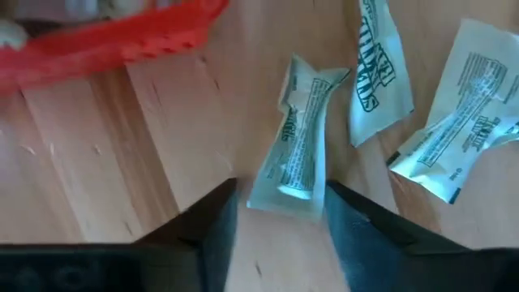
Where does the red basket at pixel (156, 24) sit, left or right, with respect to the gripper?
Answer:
left
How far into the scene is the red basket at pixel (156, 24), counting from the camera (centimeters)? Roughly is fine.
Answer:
7cm
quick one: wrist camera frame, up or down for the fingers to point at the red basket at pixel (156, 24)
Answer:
up
